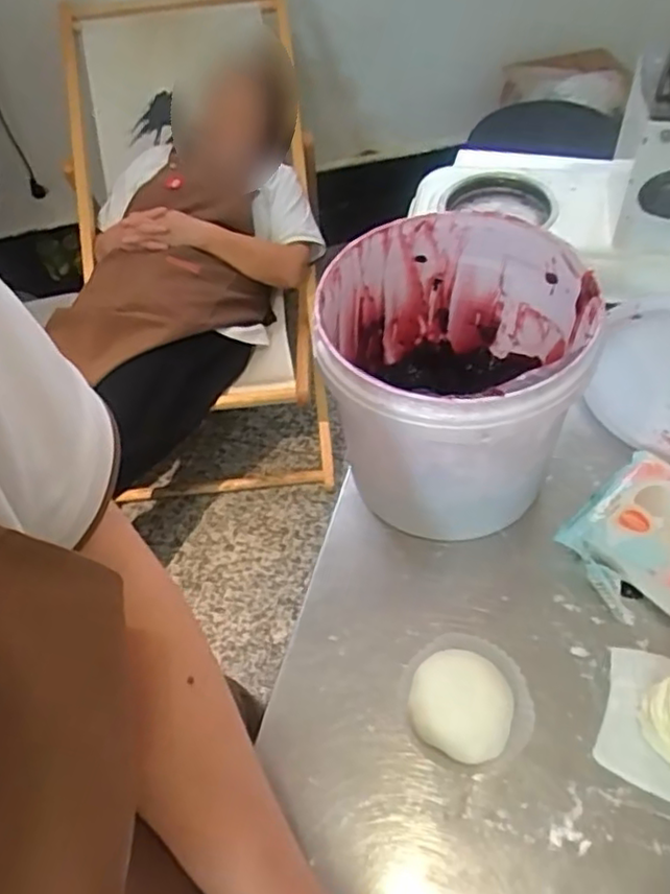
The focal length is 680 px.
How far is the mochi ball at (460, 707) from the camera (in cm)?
47.9
